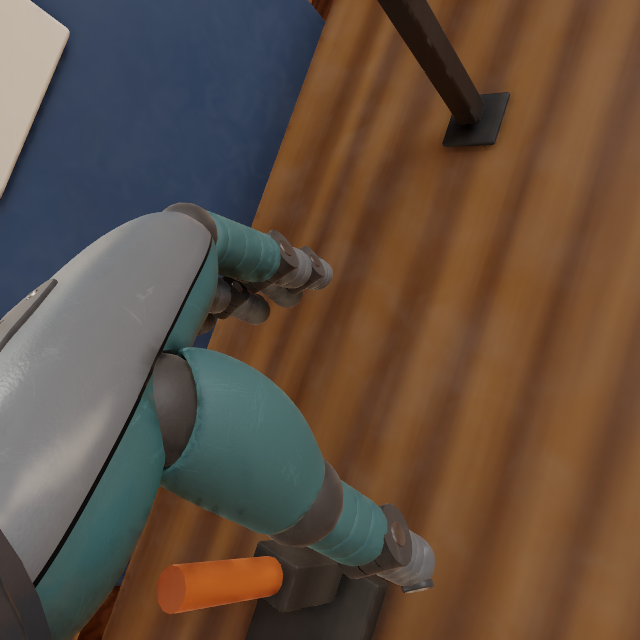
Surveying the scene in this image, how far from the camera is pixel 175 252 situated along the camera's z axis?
0.382 ft

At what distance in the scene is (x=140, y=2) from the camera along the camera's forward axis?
0.532 metres

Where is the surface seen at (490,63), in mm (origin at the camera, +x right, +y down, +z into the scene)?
(124, -187, 380)

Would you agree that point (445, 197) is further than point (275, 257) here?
Yes

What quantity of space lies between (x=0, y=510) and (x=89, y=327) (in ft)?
0.109

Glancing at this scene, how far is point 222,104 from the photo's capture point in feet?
2.057

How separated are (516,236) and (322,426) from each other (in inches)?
7.22

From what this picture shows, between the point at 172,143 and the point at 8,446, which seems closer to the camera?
the point at 8,446

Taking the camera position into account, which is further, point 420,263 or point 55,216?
point 55,216

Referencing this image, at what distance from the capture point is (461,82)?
33.2cm

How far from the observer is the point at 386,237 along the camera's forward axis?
0.389m

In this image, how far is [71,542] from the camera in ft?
0.232

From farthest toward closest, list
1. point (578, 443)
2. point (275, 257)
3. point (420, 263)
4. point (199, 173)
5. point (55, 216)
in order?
point (199, 173) > point (55, 216) > point (420, 263) > point (578, 443) > point (275, 257)

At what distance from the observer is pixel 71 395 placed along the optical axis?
0.263 feet

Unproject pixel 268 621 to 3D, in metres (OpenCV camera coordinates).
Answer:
(-0.033, 0.195, 0.338)

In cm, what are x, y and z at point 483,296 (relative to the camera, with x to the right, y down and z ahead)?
(10.4, -1.5, 33.1)

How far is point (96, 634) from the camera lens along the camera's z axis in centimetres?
107.6

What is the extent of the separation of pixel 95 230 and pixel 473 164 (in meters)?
0.382

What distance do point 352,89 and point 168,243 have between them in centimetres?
39.3

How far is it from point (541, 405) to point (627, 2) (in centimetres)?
26.2

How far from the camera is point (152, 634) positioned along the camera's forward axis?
0.412 metres

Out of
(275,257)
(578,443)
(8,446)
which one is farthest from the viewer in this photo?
(578,443)

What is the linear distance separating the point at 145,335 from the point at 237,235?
0.063m
